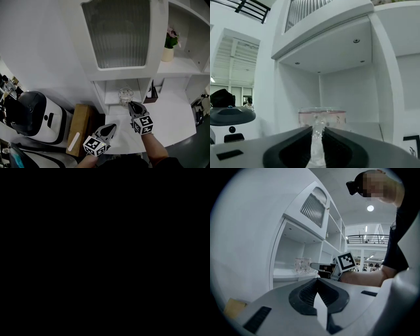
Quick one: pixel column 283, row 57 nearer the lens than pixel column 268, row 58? yes
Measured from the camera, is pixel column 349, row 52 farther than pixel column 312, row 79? no
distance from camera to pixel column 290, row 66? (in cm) 28.3 centimetres
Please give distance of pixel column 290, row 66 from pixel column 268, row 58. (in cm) 85.5 centimetres
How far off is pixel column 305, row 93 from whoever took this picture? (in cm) 32.4 centimetres
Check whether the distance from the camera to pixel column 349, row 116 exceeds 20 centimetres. yes
